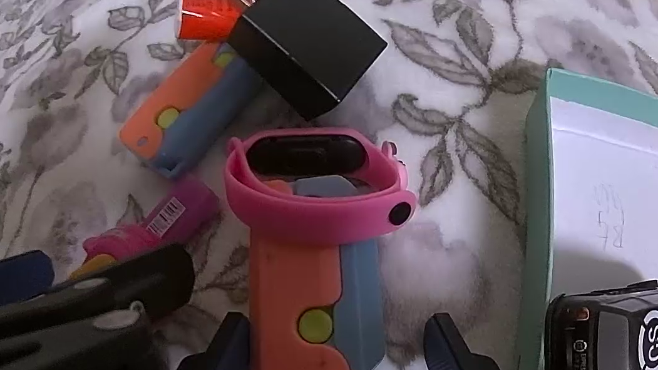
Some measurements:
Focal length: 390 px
Query: Can I get the width of the pink wristband near x=290, y=152?
[A] 3.9 centimeters
[B] 5.5 centimeters
Result: [B]
